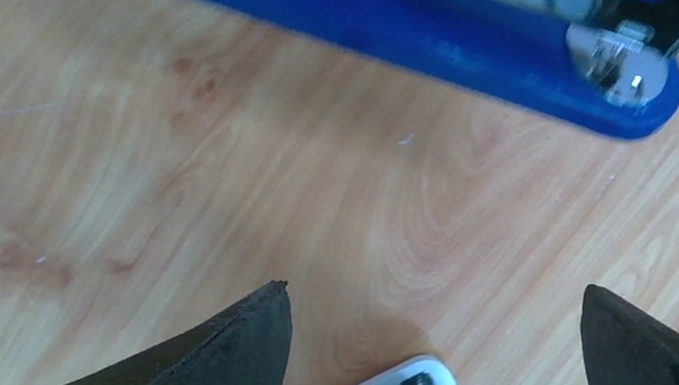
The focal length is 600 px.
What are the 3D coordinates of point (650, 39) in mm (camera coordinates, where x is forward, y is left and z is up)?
(122, -67, 34)

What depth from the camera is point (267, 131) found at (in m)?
0.233

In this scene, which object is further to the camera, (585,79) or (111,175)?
(111,175)

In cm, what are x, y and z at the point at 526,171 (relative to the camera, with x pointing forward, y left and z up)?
(23.8, -7.7, 0.9)

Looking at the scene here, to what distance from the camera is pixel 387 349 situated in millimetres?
246

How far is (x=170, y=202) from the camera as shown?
0.235 m

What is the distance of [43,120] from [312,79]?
9.4 cm

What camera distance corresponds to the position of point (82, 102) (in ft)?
0.752

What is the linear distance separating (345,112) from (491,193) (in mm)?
67

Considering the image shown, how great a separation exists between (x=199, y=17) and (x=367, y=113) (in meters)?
0.068

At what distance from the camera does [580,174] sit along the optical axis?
240 mm

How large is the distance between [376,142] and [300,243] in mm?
49

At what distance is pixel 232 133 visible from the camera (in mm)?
232

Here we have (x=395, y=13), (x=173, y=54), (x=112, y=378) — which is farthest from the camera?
(x=173, y=54)

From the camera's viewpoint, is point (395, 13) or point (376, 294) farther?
point (376, 294)

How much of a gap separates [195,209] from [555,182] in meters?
0.143

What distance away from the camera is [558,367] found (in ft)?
0.823

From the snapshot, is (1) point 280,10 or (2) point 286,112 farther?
(2) point 286,112

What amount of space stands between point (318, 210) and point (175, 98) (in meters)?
0.065

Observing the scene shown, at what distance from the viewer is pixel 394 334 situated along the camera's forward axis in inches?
9.66

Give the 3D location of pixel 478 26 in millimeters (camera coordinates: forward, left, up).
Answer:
(131, -31, 37)

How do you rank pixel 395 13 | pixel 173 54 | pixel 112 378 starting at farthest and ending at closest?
pixel 173 54 → pixel 395 13 → pixel 112 378

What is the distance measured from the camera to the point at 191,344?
105 millimetres
